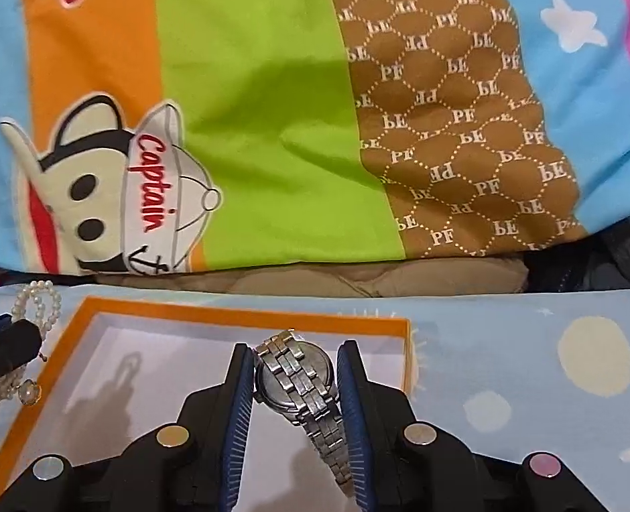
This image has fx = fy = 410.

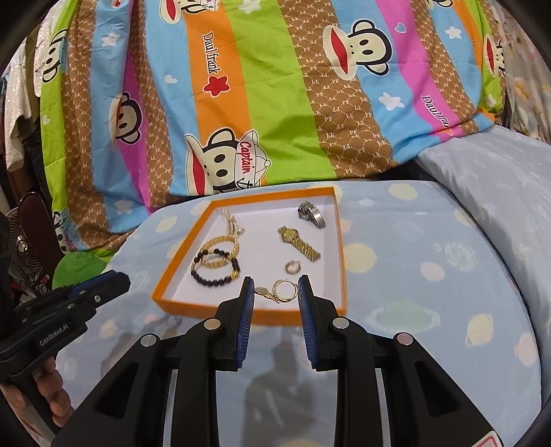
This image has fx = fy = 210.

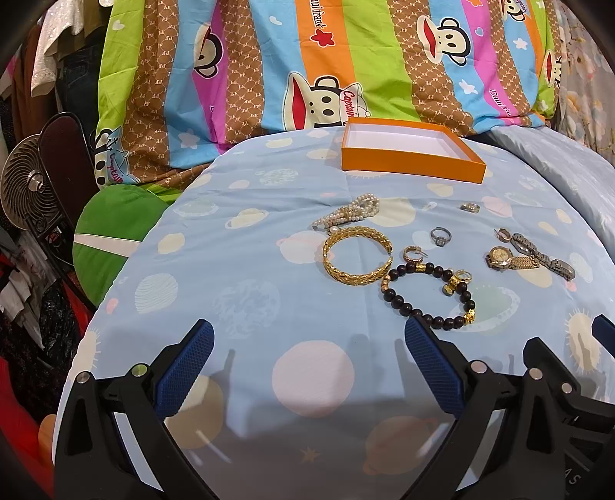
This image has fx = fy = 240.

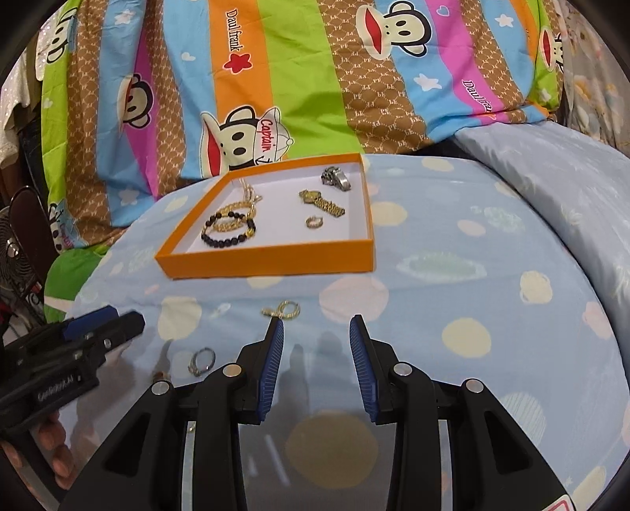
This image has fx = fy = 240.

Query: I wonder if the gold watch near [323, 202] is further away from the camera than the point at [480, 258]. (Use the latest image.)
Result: Yep
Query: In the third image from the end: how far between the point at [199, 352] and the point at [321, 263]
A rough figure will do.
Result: A string stretched from the point at [199, 352] to the point at [321, 263] would measure 8in.
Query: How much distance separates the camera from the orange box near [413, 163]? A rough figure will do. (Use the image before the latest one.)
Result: The estimated depth of the orange box near [413, 163] from the camera is 11in.
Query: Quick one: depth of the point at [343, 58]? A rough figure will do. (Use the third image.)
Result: The depth of the point at [343, 58] is 18in.
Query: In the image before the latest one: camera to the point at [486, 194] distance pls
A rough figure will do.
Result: The scene depth at the point at [486, 194] is 9in.
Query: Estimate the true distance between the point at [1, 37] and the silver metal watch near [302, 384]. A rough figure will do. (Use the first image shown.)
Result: The actual distance between the point at [1, 37] and the silver metal watch near [302, 384] is close to 16in.
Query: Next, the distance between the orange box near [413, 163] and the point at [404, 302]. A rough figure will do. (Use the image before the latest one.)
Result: As the crow flies, the orange box near [413, 163] to the point at [404, 302] is 8in.
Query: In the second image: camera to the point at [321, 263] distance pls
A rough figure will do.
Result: By my estimate, the point at [321, 263] is 9in from the camera.
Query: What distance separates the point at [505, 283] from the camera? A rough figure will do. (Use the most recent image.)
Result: Seen from the camera, the point at [505, 283] lies at a depth of 6in.
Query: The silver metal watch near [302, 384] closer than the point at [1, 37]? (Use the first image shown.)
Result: Yep
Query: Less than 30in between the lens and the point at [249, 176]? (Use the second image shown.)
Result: Yep
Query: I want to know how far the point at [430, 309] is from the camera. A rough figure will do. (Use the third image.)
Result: Seen from the camera, the point at [430, 309] lies at a depth of 6in.
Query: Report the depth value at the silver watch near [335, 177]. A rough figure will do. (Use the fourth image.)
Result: The silver watch near [335, 177] appears at a camera distance of 12in.
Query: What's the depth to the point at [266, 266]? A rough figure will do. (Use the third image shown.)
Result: The point at [266, 266] sits 7in from the camera.
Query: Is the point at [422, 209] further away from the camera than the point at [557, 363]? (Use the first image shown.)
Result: Yep
